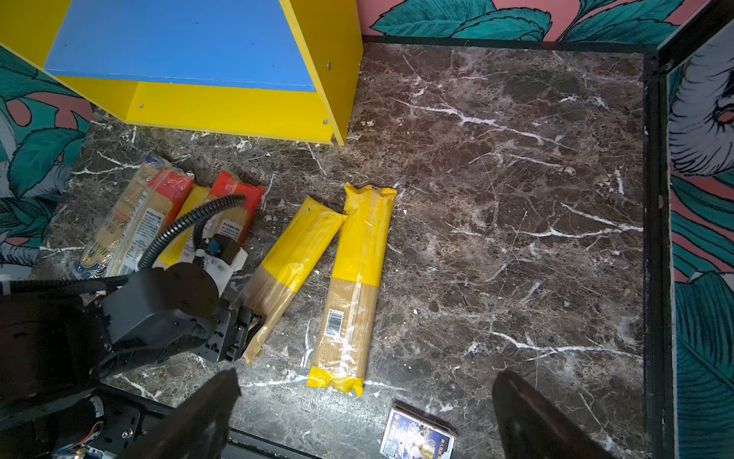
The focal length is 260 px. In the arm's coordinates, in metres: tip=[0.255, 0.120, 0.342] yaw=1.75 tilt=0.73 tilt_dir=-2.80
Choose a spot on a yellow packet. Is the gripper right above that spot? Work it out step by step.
Yellow packet: at (345, 335)
Going straight down, the gripper lands at: (393, 326)
Gap right in the picture ~ -0.074 m
Gap up in the picture ~ -0.013 m
Picture right, in the arm's axes = (cos(yaw), sin(yaw)) = (cos(1.75), sin(1.75)) = (-0.178, 0.984)
Picture up, in the arm's axes = (-sin(yaw), cos(yaw)) = (-0.984, -0.178)
Move = gap right * picture right + gap up * picture up = -0.074 * (-0.178, 0.984) + (-0.013) * (-0.984, -0.178) = (0.026, -0.071) m
Goal = tip + move = (0.255, 0.120) + (0.026, -0.071) = (0.281, 0.049) m
Length of the move = sqrt(0.026**2 + (-0.071)**2) = 0.076 m
Lined up (within 0.02 m)? 0.076 >= 0.02, so no
